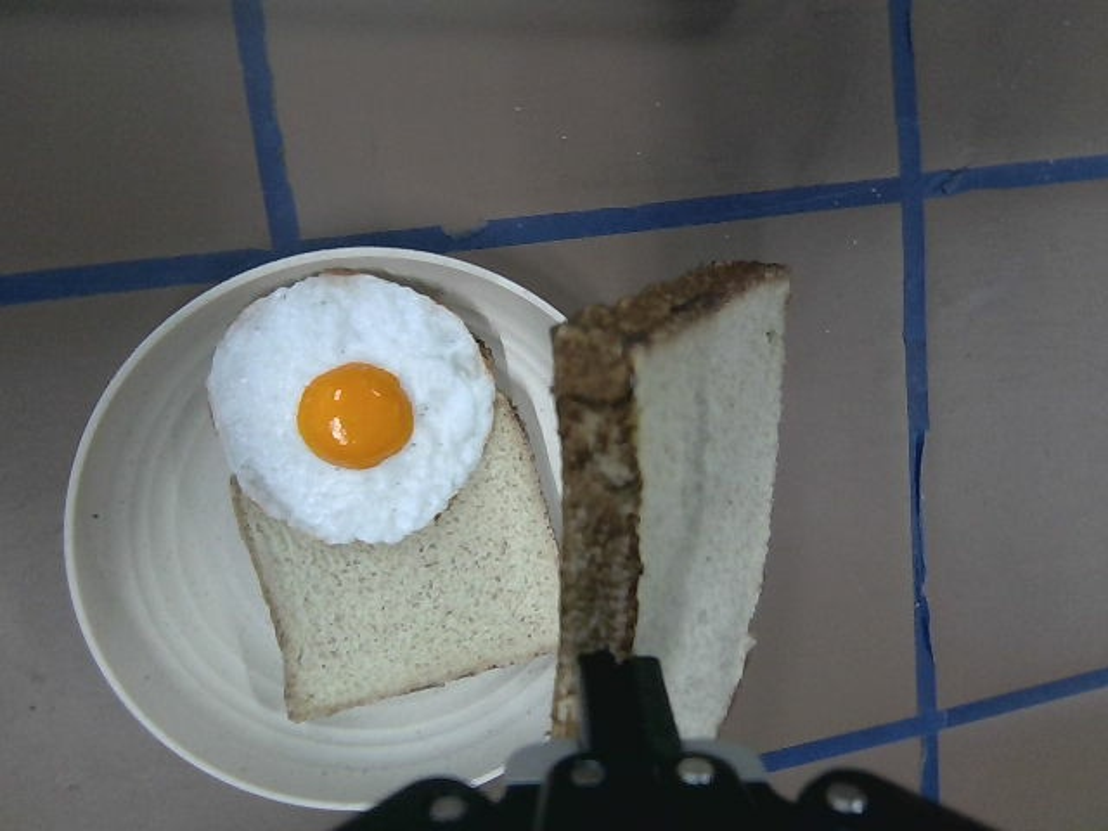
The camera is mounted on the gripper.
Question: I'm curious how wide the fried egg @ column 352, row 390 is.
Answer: 9.3 cm.

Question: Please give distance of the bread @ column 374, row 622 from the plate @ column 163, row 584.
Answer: 7.4 cm.

